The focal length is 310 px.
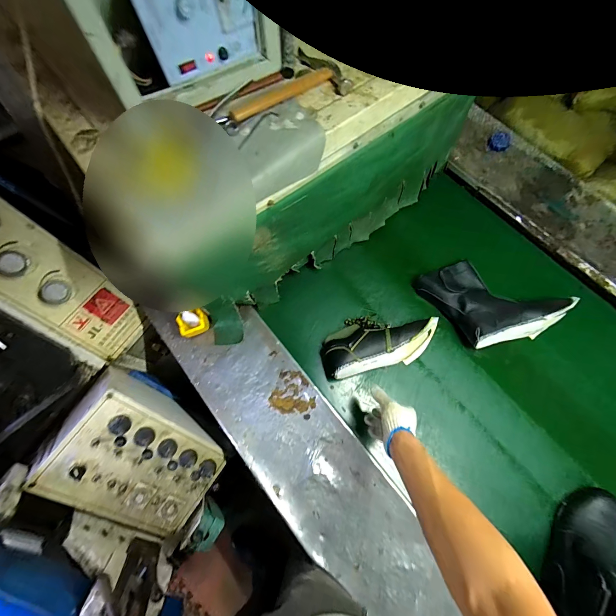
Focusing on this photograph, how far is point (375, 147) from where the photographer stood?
26.32 inches

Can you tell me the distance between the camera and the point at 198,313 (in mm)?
739

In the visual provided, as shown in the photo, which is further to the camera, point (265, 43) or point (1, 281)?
point (1, 281)

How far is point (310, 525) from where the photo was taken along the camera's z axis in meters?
0.65

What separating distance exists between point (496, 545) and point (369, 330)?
474mm

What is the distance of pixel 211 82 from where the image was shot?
552mm

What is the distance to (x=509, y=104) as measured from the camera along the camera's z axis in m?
1.48

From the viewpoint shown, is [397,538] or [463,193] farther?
[463,193]

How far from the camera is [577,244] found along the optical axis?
0.87 m

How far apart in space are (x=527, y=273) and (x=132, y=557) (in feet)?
3.89

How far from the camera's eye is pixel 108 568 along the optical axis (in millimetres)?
578

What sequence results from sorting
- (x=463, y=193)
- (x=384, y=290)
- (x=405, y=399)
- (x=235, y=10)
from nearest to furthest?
(x=235, y=10)
(x=405, y=399)
(x=384, y=290)
(x=463, y=193)

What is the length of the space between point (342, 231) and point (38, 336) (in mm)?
787

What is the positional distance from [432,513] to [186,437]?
556 millimetres

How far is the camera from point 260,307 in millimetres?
866

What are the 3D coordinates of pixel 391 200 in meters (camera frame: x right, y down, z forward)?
(0.242, -0.311, 0.879)

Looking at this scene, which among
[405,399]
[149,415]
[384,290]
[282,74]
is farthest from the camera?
[384,290]

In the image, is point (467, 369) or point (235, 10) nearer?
point (235, 10)

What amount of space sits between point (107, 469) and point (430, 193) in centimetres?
113.0

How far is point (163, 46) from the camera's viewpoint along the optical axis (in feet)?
1.60

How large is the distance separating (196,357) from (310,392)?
295mm

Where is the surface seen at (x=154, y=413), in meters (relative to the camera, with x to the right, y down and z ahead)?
(-0.349, 0.240, 0.694)

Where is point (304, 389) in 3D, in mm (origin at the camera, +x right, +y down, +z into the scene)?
(-9, 194, 735)
